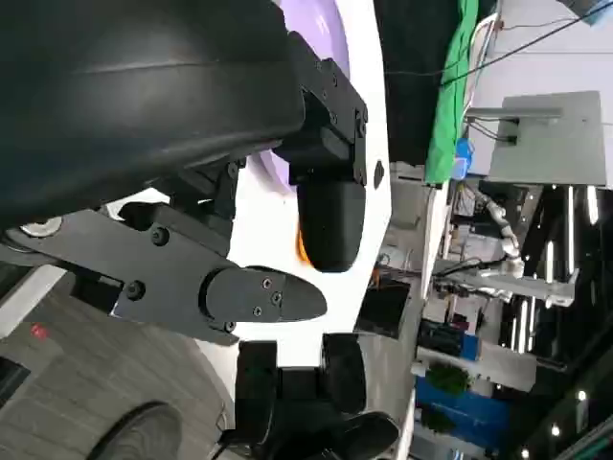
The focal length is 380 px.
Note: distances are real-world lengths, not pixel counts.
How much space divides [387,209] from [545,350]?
4122 mm

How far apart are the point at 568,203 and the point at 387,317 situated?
3.029 meters

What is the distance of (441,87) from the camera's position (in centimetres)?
84.1

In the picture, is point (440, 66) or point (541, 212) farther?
point (541, 212)

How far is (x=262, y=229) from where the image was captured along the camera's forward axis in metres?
0.367

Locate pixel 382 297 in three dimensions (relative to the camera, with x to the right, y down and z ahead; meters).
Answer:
(0.430, 0.402, 2.290)

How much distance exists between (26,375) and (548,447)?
447.0 centimetres

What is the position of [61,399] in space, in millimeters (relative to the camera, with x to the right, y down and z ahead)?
(-629, 424, 939)

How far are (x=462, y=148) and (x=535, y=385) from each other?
3684 mm

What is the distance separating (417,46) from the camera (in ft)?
2.625

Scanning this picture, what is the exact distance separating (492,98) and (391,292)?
1.204m

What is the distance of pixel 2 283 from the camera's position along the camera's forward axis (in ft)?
2.642

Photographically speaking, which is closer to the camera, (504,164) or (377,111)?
(377,111)

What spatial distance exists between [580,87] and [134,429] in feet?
7.460

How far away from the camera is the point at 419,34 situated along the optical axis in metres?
0.784

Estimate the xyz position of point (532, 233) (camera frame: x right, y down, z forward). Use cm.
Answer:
(248.8, 2.1, 422.7)

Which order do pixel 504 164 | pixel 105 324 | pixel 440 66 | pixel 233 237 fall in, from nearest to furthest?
pixel 233 237, pixel 440 66, pixel 105 324, pixel 504 164

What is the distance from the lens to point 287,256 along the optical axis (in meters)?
0.429

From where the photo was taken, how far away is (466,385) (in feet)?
13.333

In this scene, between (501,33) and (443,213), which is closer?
(443,213)

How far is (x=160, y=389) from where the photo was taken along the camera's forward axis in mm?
1258

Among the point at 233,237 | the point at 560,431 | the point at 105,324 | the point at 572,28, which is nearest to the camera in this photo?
the point at 233,237

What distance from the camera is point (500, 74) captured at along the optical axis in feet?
5.932
